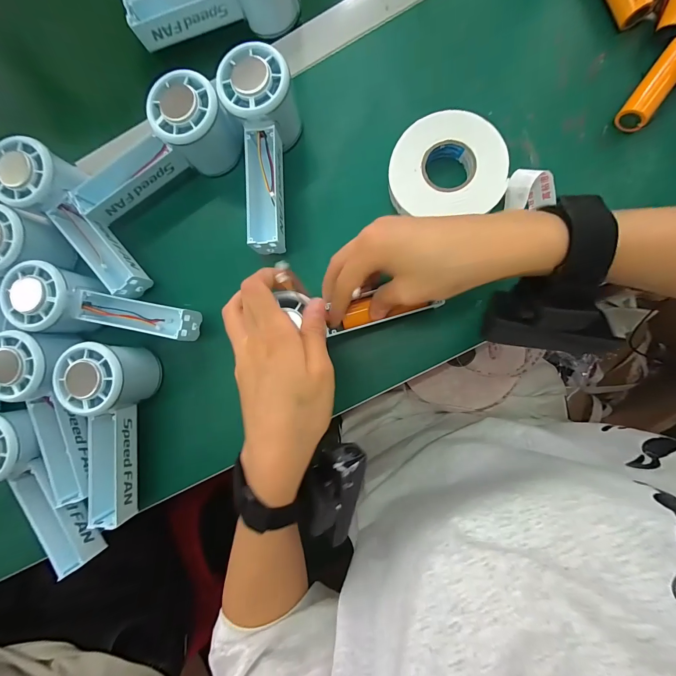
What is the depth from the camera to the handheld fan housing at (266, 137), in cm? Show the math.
Edge pixels: (242, 43), (284, 253)
Real span across the line of sight ≈ 18.4 cm
Apparent span = √((284 − 242)² + (253 − 43)²) = 214 px
Focal length ≈ 330 px
Distance from the camera = focal length × real span ÷ apparent span = 330 × 18.4 ÷ 214 = 28.4 cm
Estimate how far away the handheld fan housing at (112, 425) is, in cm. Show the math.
Edge pixels: (113, 345), (91, 528)
Real span across the line of sight ≈ 15.7 cm
Apparent span = √((113 − 91)² + (528 − 345)²) = 184 px
Distance from the camera = focal length × real span ÷ apparent span = 330 × 15.7 ÷ 184 = 28.2 cm
